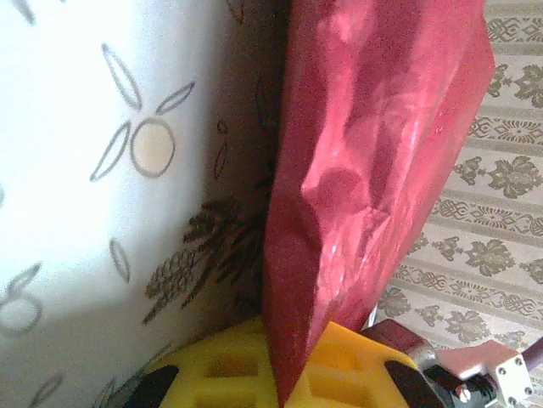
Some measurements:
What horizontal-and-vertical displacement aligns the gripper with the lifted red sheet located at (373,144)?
16 mm to the right, 56 mm up
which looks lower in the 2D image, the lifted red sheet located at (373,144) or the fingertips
the fingertips
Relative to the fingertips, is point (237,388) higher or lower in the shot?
lower
